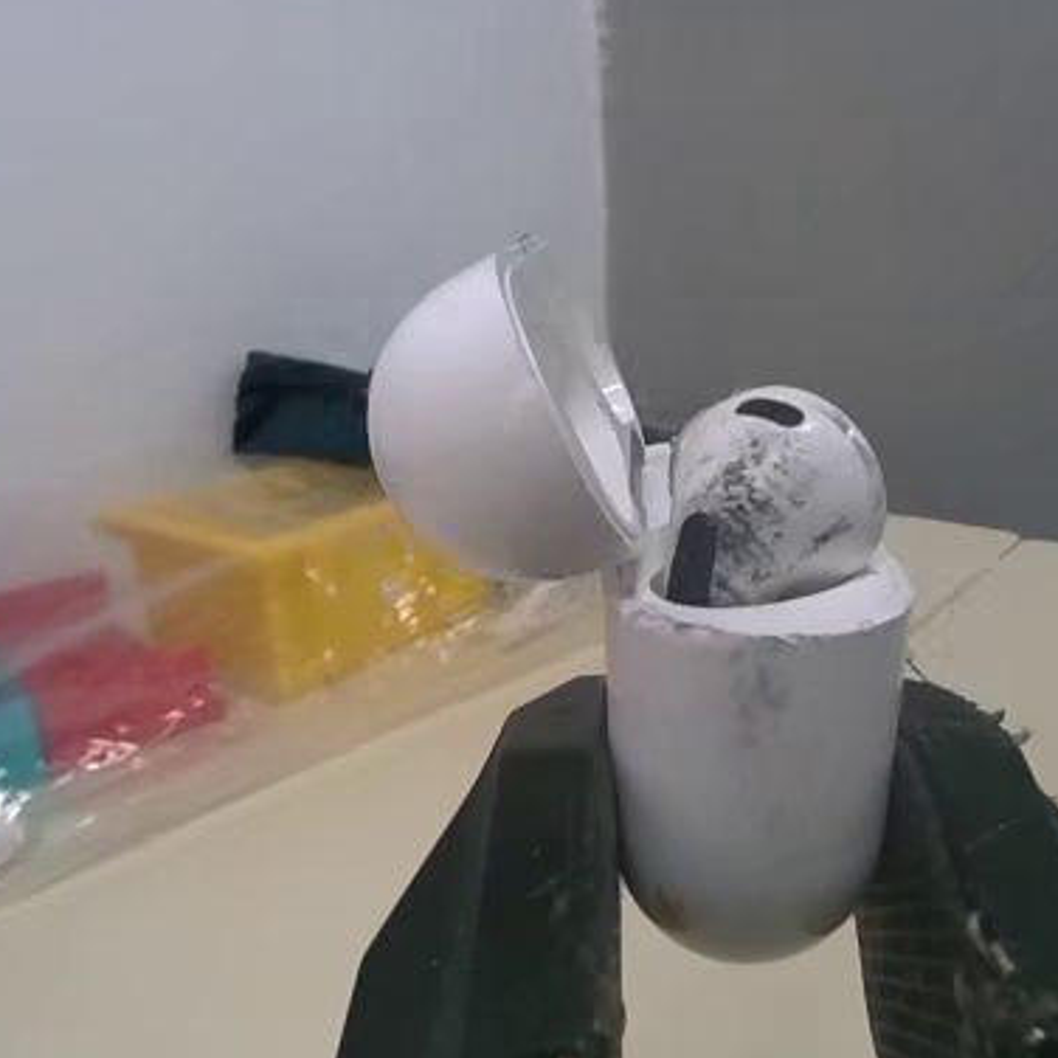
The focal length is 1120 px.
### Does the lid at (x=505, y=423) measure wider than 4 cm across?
no

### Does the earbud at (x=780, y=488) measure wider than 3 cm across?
no

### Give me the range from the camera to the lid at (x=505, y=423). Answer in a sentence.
The camera is separated from the lid at (x=505, y=423) by 6.8 cm.

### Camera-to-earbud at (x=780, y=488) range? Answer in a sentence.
In camera coordinates, the earbud at (x=780, y=488) has a depth of 7.1 cm.

